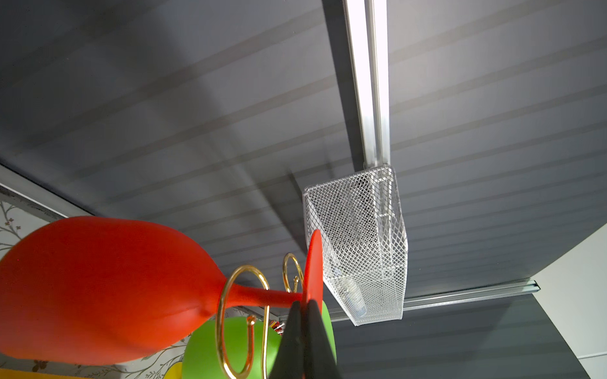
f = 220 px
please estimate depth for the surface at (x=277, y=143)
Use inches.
About 11.5 inches.
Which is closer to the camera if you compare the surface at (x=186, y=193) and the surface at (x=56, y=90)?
The surface at (x=56, y=90).
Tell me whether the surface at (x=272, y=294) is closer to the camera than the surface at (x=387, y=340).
Yes.
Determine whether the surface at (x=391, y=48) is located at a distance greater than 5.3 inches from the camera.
Yes.
